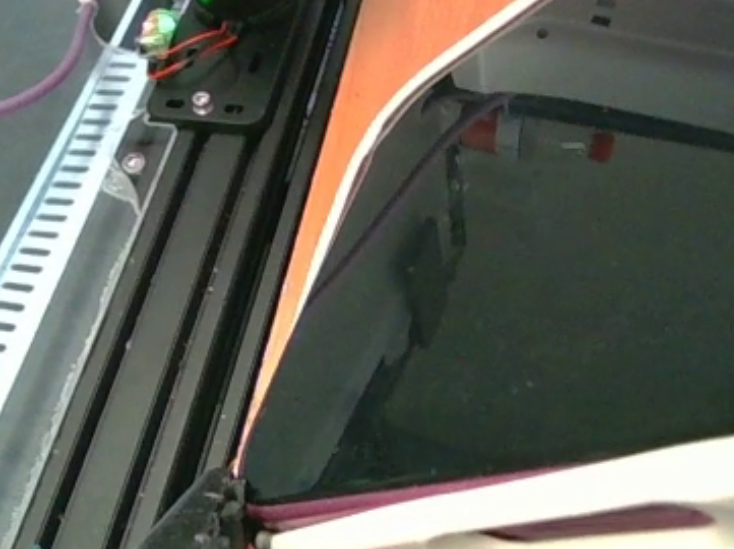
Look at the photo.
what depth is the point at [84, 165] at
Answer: 43.3 centimeters
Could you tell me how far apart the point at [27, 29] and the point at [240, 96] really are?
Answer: 16.9 centimeters
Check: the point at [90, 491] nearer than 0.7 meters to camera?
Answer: Yes
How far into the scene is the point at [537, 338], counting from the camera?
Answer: 7.2 centimeters
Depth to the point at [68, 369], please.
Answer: 37.3 centimeters
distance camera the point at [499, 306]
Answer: 7.8 centimeters
